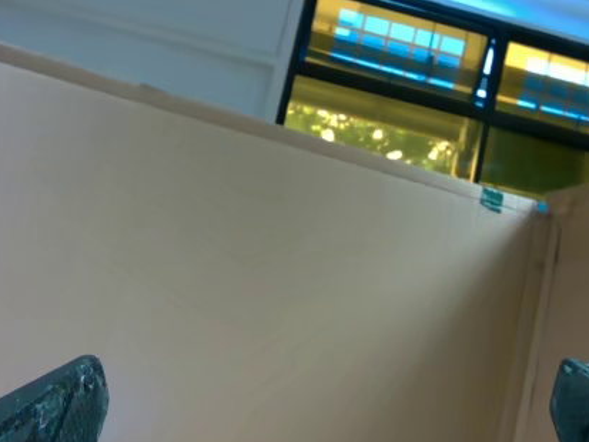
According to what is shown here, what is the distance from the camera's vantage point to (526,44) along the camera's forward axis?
2712 millimetres

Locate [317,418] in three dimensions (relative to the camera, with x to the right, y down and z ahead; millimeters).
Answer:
(43, 353, 833)

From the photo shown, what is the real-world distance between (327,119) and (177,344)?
6.764 feet

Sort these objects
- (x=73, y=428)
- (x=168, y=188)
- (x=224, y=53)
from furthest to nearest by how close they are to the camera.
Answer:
(x=224, y=53) → (x=168, y=188) → (x=73, y=428)

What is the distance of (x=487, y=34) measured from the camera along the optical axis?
8.853 feet

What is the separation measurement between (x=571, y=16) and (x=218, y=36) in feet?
6.646

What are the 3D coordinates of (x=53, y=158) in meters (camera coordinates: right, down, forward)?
(-0.409, -0.107, 0.817)

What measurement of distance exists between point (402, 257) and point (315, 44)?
82.95 inches

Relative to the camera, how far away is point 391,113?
269.8 centimetres

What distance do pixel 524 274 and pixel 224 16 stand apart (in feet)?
7.448

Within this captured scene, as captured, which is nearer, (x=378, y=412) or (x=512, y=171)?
(x=378, y=412)

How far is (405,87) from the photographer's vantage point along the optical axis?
2.667m

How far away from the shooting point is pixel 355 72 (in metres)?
2.662

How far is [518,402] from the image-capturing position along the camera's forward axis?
0.827 meters

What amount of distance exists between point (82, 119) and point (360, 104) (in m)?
2.077

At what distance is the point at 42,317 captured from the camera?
801 mm

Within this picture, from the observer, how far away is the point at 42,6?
2.549 meters

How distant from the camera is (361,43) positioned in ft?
8.763

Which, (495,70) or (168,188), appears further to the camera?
(495,70)

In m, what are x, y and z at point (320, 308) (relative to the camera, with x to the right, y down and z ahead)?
(0.048, 0.158, 0.843)

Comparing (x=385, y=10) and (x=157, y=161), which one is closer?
(x=157, y=161)

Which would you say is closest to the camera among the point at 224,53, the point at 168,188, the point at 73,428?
the point at 73,428

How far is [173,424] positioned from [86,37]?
7.788 ft
